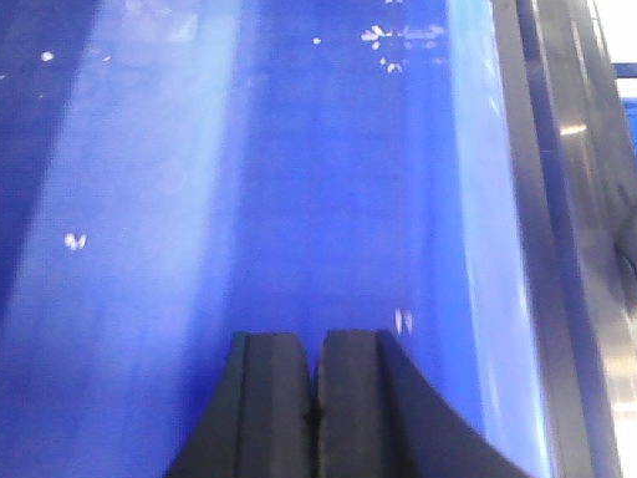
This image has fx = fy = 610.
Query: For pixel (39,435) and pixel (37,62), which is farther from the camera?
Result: pixel (37,62)
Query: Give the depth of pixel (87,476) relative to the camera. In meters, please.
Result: 0.331
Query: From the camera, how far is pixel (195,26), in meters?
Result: 0.484
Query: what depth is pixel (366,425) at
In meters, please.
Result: 0.092
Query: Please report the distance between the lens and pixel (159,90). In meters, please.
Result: 0.454
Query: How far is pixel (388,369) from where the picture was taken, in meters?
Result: 0.101
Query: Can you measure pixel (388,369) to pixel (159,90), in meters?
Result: 0.399
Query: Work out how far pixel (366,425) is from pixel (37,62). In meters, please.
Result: 0.466
